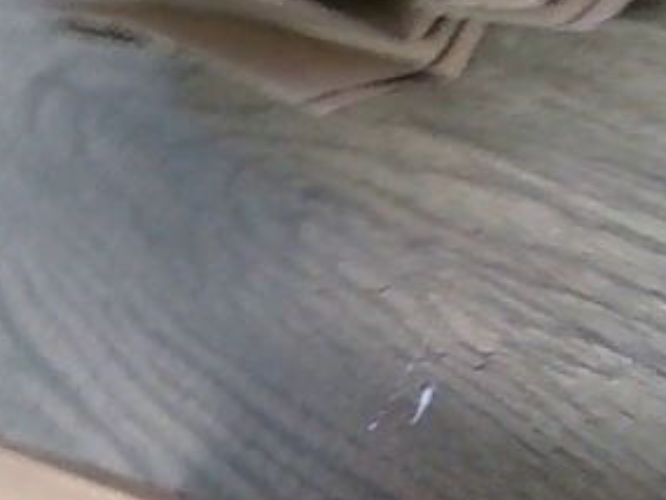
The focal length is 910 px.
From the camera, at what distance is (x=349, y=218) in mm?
318

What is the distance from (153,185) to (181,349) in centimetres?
8.1

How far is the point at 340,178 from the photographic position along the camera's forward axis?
328mm

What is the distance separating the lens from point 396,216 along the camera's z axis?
1.008 ft

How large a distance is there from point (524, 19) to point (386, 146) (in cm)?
7.0

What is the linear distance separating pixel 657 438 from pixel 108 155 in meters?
0.268

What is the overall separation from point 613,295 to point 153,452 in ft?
0.559

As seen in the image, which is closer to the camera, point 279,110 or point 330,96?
point 330,96

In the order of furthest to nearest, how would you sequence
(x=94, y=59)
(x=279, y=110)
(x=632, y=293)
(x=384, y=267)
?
(x=94, y=59), (x=279, y=110), (x=384, y=267), (x=632, y=293)

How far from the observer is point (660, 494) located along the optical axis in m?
0.229

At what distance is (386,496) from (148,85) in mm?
227

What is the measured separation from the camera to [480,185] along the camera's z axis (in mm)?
294

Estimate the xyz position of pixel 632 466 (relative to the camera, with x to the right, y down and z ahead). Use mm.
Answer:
(77, 56, 236)

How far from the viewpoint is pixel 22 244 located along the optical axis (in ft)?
1.378

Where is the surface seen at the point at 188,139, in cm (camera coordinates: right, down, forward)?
(-6.1, -4.6, 38.2)

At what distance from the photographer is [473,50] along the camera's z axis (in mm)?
314

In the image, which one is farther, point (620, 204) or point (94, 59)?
point (94, 59)

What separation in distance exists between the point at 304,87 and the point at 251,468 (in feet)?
0.410

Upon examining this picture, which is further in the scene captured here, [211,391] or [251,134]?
[251,134]

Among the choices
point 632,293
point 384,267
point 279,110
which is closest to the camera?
point 632,293

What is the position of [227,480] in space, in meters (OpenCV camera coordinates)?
(-0.036, 0.078, 0.303)

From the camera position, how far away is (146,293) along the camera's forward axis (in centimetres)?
36.0

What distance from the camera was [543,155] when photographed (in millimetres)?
286
